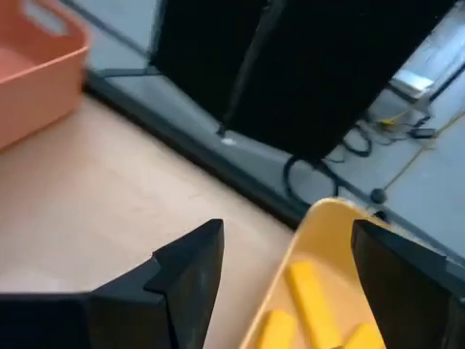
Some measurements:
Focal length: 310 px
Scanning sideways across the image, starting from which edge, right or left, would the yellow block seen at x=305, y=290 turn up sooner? right
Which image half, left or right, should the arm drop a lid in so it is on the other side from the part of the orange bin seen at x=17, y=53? right
